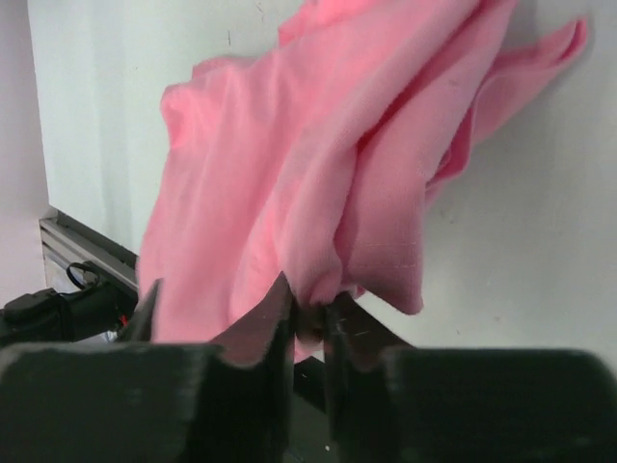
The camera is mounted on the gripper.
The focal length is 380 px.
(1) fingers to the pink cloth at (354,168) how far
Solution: 0.044 m
